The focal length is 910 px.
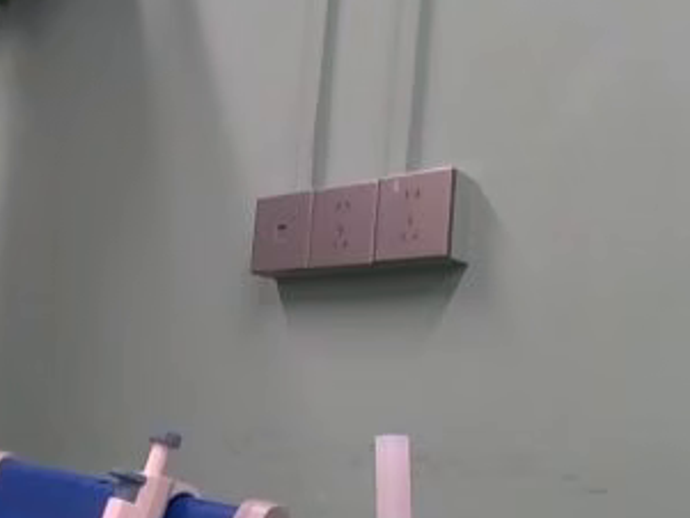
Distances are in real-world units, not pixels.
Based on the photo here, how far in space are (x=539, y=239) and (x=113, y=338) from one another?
63.4cm

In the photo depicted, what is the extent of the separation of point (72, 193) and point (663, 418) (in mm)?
939

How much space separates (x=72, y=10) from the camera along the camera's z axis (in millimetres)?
1456

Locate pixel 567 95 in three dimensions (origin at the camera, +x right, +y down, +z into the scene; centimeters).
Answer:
(20.2, -14.9, 83.4)

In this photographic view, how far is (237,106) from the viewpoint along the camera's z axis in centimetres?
113.3

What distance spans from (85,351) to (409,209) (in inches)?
22.97

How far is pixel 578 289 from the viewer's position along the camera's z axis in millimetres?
783

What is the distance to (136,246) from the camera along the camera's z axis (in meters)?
1.213

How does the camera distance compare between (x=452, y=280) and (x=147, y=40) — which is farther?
(x=147, y=40)

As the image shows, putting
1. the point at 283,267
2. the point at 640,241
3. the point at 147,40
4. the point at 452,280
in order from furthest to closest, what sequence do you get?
1. the point at 147,40
2. the point at 283,267
3. the point at 452,280
4. the point at 640,241

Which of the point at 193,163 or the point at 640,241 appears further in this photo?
the point at 193,163

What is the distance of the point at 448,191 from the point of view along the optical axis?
85.0 centimetres

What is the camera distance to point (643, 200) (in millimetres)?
764

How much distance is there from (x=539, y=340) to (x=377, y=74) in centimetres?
36.1

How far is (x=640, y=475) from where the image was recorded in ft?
2.334

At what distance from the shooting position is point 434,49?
948 millimetres

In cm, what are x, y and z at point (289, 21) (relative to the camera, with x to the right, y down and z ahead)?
(-6.6, -28.4, 110.4)

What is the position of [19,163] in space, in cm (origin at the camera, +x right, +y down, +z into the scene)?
(-52.6, -15.3, 146.6)

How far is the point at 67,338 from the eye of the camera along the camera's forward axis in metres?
1.276

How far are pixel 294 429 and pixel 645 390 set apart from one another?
38.6 cm

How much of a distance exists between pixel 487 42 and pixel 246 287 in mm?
385

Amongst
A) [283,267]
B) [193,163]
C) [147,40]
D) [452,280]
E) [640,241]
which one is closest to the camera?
[640,241]

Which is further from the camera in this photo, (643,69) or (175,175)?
(175,175)
